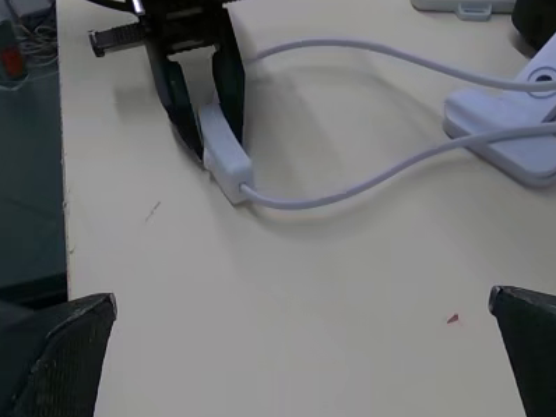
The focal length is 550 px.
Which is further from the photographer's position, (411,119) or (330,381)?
(411,119)

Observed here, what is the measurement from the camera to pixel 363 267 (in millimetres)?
264

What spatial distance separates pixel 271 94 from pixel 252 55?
43mm

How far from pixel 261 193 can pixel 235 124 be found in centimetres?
3.9

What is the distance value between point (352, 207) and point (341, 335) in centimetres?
7.6

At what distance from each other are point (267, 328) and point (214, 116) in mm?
118

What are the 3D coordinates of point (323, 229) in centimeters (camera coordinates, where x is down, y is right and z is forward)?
(1.1, 2.2, 27.7)

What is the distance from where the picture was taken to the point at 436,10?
423mm

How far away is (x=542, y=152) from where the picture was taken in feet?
0.985

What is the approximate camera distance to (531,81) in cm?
31.4

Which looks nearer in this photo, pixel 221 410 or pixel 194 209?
pixel 221 410

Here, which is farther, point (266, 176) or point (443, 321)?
point (266, 176)

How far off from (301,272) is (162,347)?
0.240 ft

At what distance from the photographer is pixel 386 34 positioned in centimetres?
40.1

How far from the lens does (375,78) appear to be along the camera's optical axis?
0.364m

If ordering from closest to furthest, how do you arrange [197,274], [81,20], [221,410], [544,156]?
[221,410]
[197,274]
[544,156]
[81,20]

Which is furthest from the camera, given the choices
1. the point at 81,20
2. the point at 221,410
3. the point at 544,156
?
the point at 81,20

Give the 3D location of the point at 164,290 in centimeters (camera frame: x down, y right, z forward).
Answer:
(3.8, -5.3, 24.9)

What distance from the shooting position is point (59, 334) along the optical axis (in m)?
0.076

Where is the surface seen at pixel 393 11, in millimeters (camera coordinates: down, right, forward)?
(-143, 83, 420)

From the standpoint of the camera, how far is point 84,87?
0.348 m

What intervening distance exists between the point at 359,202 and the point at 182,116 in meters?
0.103

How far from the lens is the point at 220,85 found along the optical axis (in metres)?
0.302
